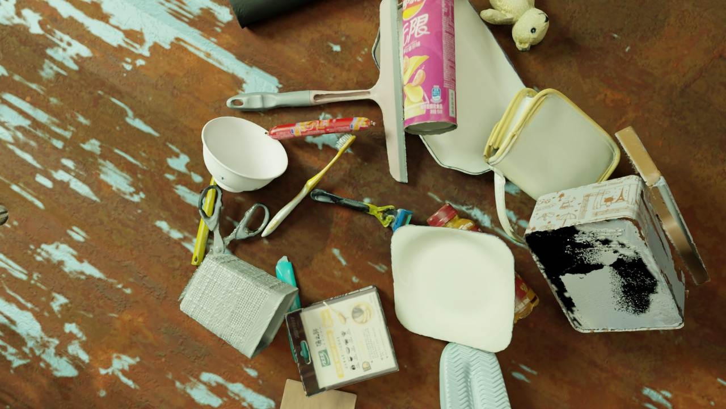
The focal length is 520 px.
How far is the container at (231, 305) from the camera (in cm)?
67.4
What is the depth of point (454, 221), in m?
0.665
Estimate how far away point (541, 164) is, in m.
0.647
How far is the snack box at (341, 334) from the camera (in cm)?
69.3
